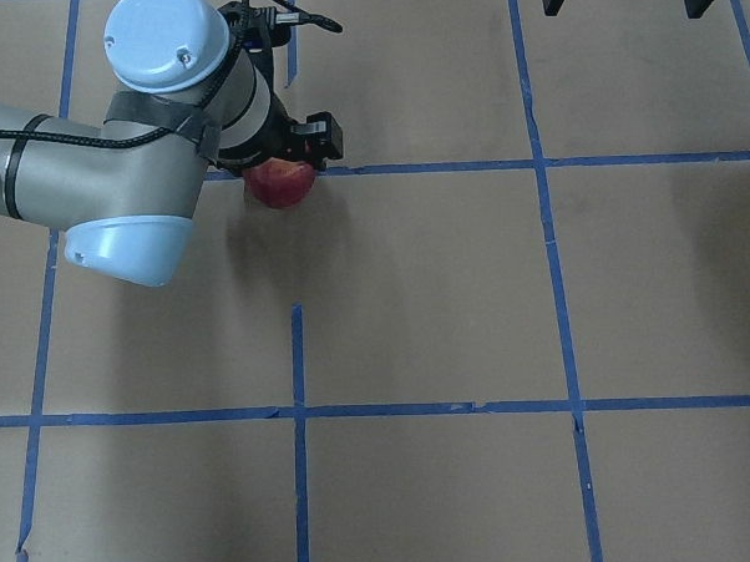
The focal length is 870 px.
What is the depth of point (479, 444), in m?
0.767
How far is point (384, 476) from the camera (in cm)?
75.7
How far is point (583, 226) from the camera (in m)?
0.843
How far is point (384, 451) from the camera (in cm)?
76.6
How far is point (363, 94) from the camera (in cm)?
91.6
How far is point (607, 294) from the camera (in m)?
0.816
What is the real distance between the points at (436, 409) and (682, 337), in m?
0.237
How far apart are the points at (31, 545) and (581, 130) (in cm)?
65.0
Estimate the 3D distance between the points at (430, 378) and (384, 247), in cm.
13.1
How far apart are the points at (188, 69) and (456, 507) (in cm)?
45.0
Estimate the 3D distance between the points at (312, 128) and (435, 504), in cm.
33.9
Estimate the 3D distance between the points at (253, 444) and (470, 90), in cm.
42.0
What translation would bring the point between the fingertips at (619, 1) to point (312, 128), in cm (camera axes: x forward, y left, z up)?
18.5, 19.1, -7.0
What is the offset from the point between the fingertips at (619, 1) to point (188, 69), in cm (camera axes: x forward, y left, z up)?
-0.9, 27.7, -4.5
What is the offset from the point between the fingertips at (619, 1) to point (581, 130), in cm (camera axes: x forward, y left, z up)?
32.2, -8.8, -6.2
